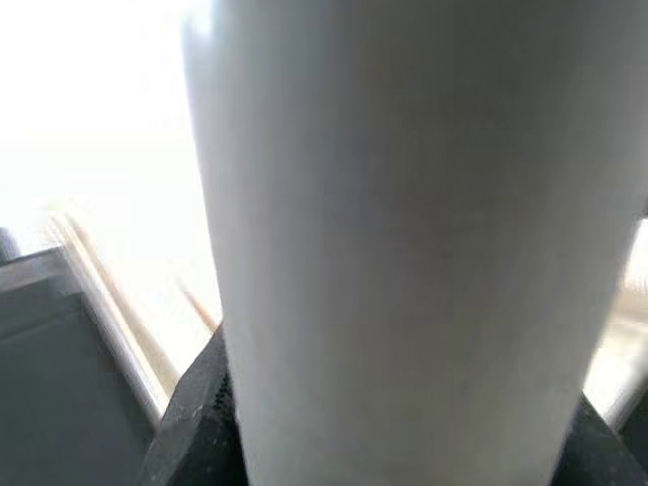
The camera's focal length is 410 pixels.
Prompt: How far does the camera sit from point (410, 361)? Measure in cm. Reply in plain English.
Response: The estimated depth of point (410, 361) from the camera is 5.3 cm.

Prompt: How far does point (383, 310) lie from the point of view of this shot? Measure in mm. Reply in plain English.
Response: Point (383, 310) appears at a camera distance of 51 mm.

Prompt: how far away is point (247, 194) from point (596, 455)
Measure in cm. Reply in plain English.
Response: Measured point to point, point (596, 455) and point (247, 194) are 6.4 cm apart.

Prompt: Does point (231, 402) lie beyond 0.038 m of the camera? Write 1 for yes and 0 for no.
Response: 1

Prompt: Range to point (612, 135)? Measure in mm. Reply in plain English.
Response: The depth of point (612, 135) is 46 mm.

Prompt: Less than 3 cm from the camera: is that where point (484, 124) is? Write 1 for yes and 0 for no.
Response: 0

